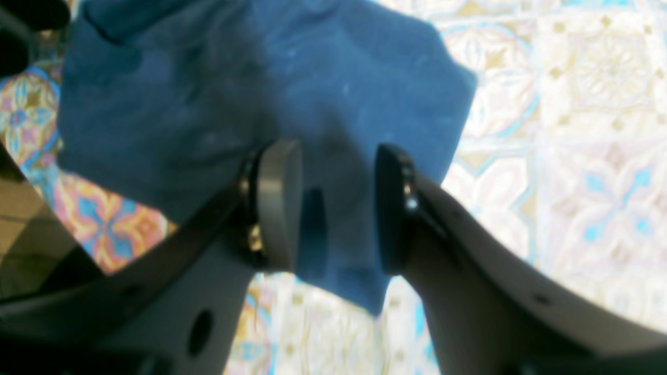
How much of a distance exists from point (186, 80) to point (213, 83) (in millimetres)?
20

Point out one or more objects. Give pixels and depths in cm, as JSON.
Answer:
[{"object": "t-shirt", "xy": [252, 88], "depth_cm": 20.4}]

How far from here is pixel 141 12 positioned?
214mm

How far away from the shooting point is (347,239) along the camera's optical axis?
194 mm

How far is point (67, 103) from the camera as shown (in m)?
0.22

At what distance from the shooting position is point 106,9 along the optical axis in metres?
0.22

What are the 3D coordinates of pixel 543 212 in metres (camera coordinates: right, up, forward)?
(0.139, -0.017, 0.203)

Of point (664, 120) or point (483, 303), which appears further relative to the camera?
point (664, 120)

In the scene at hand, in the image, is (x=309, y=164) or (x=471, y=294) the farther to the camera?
(x=309, y=164)

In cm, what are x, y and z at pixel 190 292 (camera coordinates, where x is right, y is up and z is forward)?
(-3.0, -2.2, 6.4)

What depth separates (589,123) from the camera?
0.671 feet

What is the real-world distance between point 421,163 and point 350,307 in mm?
107

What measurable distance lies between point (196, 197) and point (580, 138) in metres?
0.26

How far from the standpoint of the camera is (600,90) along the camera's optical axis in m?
0.20

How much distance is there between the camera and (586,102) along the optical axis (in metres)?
0.21

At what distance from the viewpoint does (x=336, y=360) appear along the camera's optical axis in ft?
0.68

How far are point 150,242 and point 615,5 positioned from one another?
0.37 m

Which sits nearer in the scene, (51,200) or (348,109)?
(348,109)
